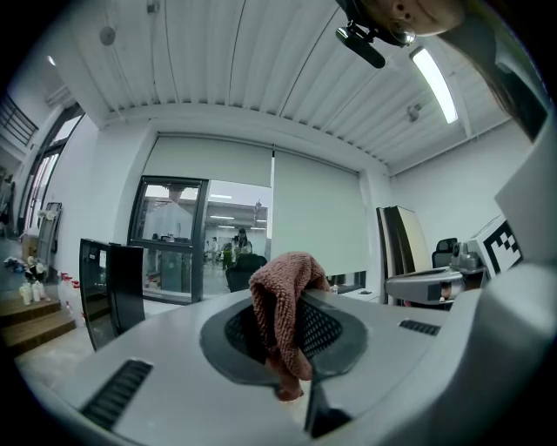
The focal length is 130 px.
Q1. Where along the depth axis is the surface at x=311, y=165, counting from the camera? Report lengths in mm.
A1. 1970 millimetres

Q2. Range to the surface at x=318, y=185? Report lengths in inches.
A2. 76.0 inches

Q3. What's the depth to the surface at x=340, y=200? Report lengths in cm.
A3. 202.0 centimetres

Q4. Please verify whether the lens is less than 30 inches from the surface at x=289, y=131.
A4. no

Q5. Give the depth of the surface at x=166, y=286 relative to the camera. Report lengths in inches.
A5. 47.9 inches

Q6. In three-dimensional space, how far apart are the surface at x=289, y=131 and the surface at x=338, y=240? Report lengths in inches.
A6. 68.7 inches

